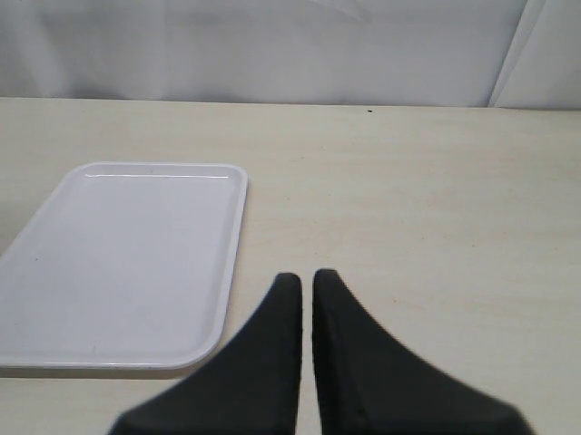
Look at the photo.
Estimate the distance that separates pixel (167, 159) and the tray at (127, 262). Reply in plain English.
That's roughly 191 mm.
More than 730 mm between the camera and the tray at (127, 262)?
nope
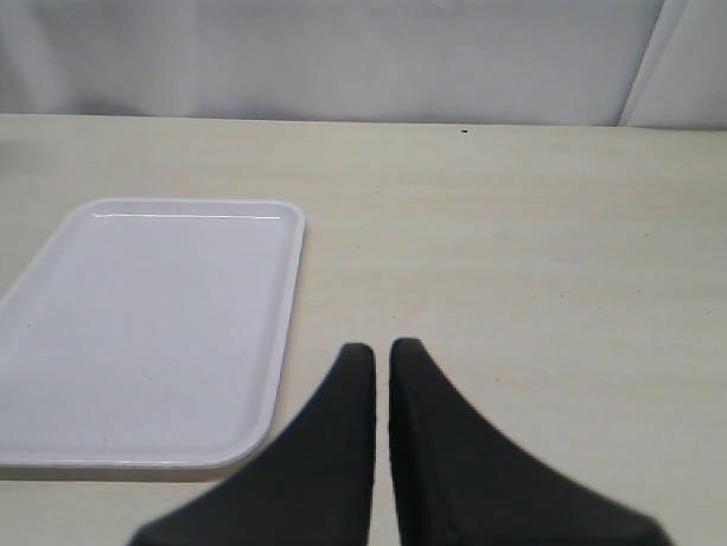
Estimate the distance that separates pixel (594, 444) and the tray at (148, 318). Reply in plain English.
That's roughly 303 mm.
More than 50 mm between the camera and pixel (510, 458)?
yep
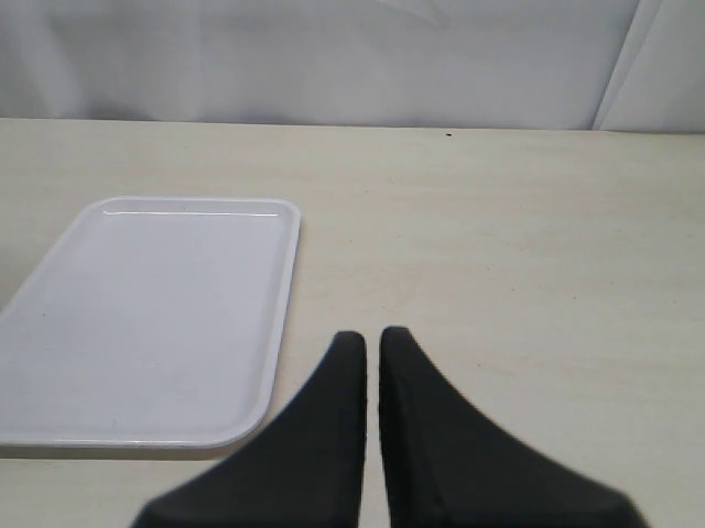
Estimate the distance that separates the tray at (155, 319) and pixel (155, 177). Reply in plain English.
That's roughly 236 mm.
More than 200 mm between the camera and the tray at (155, 319)?
yep
